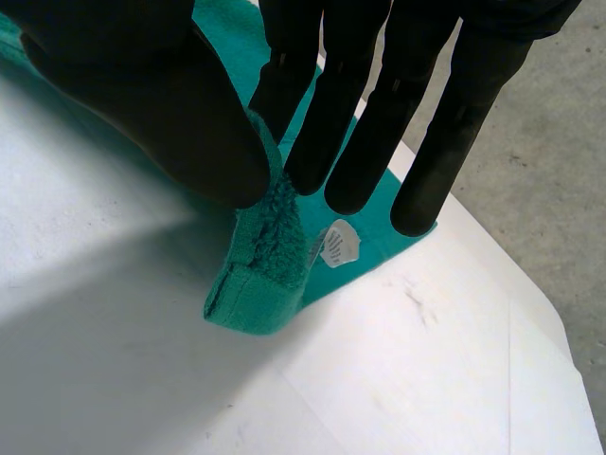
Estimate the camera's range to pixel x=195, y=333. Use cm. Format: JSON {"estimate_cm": 16.3}
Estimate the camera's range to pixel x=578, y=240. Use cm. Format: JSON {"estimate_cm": 57.0}
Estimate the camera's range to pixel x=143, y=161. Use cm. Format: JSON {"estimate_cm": 21.0}
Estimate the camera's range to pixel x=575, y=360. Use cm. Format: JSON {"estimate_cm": 61.9}
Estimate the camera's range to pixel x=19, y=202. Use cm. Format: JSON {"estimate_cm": 15.0}
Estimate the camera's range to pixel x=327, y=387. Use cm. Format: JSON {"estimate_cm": 19.0}
